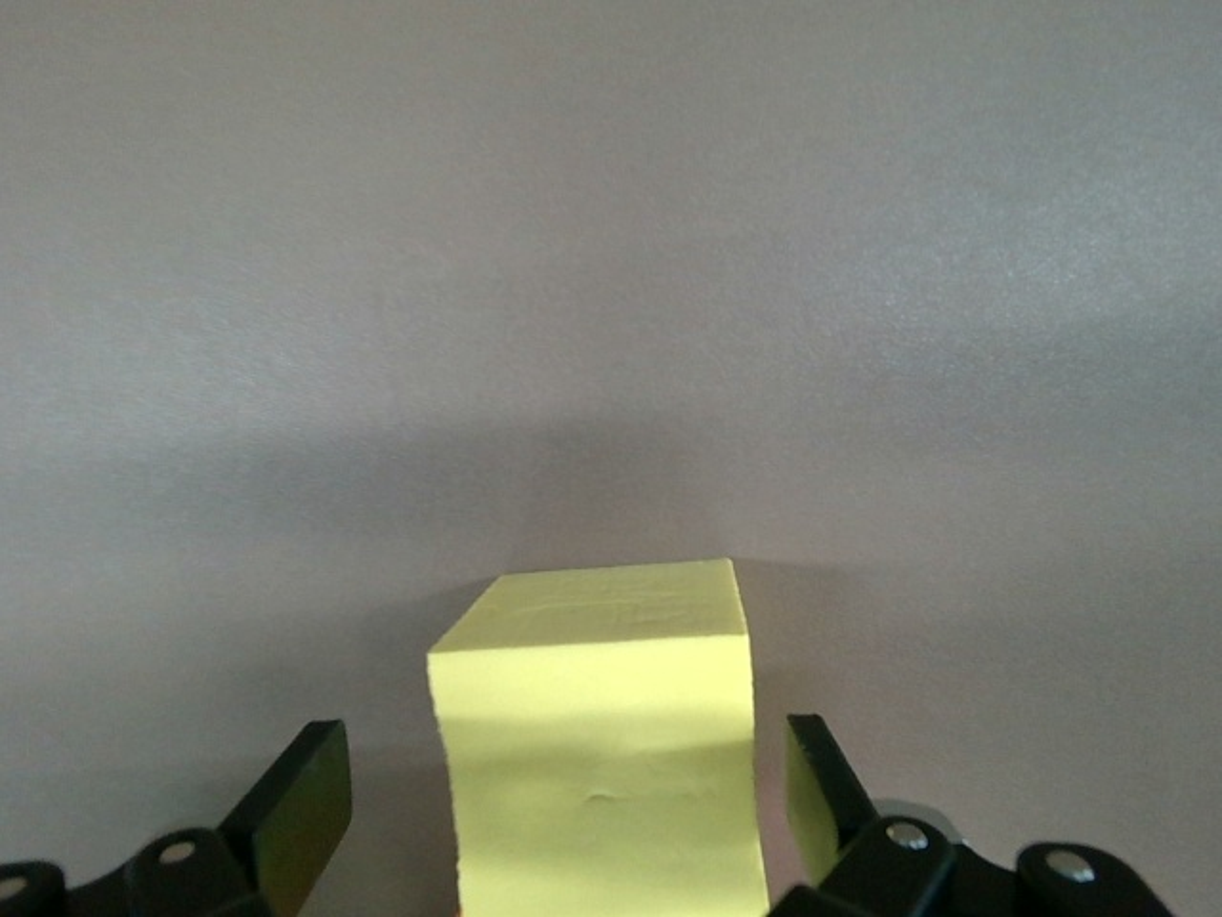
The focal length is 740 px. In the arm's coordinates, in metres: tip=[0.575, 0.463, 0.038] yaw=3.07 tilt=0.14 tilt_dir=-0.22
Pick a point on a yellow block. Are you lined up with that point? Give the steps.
Yellow block: pixel (592, 688)
Spot straight below the gripper: (566, 730)
Offset right in the image ≈ 0.011 m
Offset up in the image ≈ 0.021 m
Image right, in the arm's axes = (cos(yaw), sin(yaw)) = (cos(3.07), sin(3.07)) = (-0.997, 0.072)
Image up, in the arm's axes = (-sin(yaw), cos(yaw)) = (-0.072, -0.997)
Move = offset right · image right + offset up · image up = 0.011 · (-0.997, 0.072) + 0.021 · (-0.072, -0.997) = (-0.012, -0.020) m
New position = tip + move = (0.575, 0.463) + (-0.012, -0.020) = (0.563, 0.443) m
Distance to move = √((-0.012)² + (-0.020)²) = 0.023 m
Lined up (within 0.02 m)? 0.023 ≥ 0.02, so no
